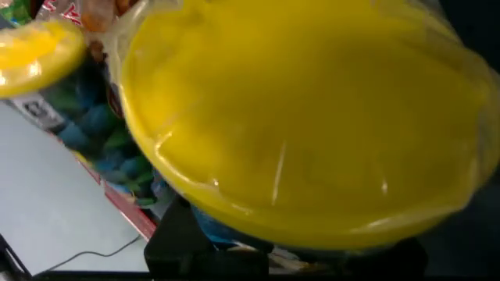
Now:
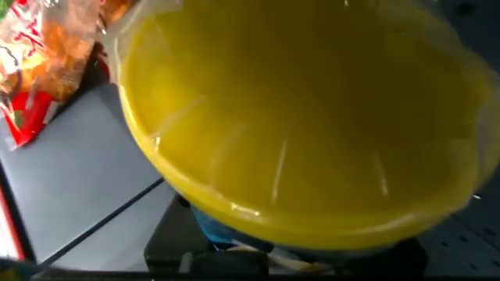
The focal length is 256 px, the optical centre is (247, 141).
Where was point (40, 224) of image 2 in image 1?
hidden
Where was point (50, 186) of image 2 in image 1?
hidden
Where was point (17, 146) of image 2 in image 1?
hidden
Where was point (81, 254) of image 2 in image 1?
hidden
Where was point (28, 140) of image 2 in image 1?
hidden
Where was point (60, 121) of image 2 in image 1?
hidden
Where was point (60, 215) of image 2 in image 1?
hidden
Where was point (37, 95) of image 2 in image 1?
hidden
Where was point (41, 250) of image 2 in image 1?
hidden
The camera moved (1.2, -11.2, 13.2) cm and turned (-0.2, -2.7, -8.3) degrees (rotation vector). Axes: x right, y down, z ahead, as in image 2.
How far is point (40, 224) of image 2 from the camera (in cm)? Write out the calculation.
Same point in image 1: hidden, so can't triangulate
Depth: about 25.7 cm
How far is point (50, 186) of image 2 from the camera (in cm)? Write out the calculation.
Same point in image 1: hidden, so can't triangulate
Depth: about 28.0 cm
